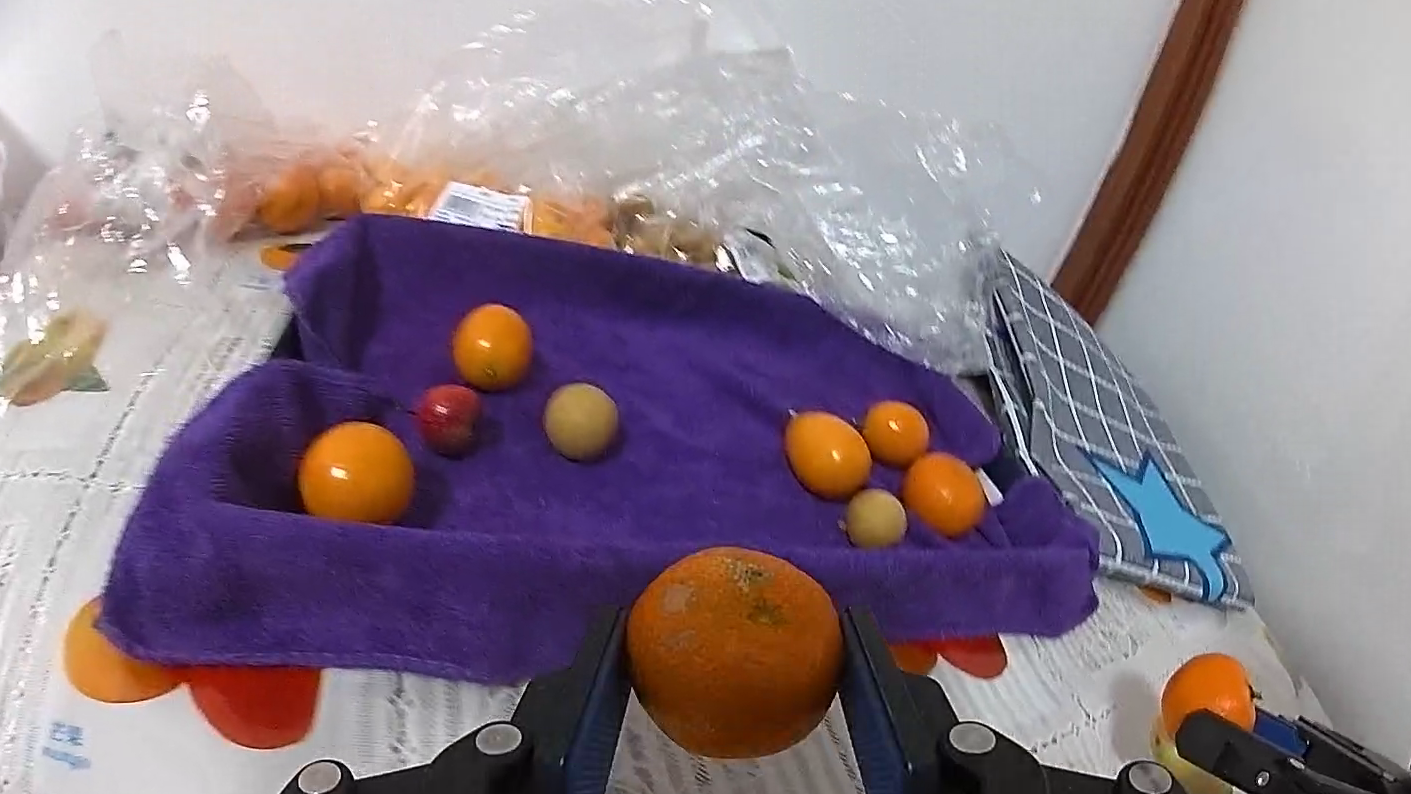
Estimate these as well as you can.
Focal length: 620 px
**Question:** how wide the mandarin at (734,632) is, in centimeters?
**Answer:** 3.8 cm

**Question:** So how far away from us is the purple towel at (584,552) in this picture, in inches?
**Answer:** 5.8 in

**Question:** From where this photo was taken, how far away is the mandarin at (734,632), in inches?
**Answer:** 4.0 in

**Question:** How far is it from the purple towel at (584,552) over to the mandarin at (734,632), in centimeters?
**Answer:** 5.9 cm

